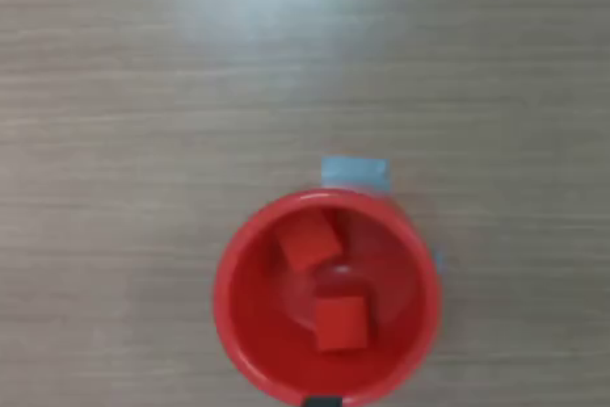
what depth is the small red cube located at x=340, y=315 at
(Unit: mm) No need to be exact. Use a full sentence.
In this image, the depth of the small red cube located at x=340, y=315 is roughly 383 mm.
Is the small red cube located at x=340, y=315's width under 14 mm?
No
